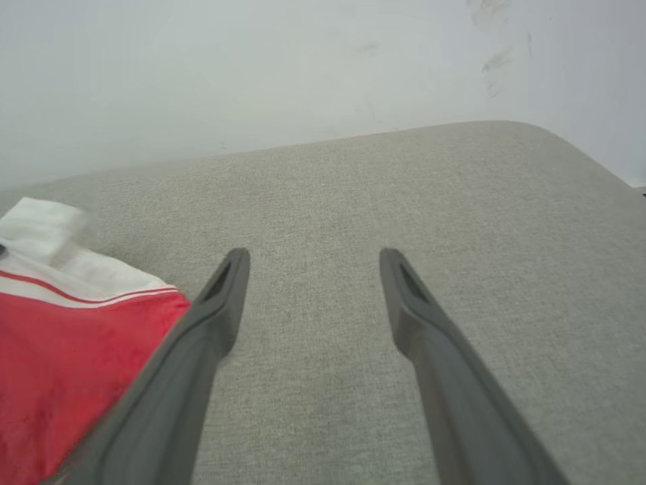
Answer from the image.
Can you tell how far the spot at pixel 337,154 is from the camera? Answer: It's about 38.6 centimeters away.
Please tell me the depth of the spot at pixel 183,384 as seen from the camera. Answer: It's roughly 6.6 centimeters from the lens.
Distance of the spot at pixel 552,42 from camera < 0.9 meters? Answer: yep
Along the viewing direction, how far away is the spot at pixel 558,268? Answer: 23.5 centimeters, roughly.
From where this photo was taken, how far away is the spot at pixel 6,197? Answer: That's 39.7 centimeters.
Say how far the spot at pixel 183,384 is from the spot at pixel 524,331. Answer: approx 20.5 centimeters
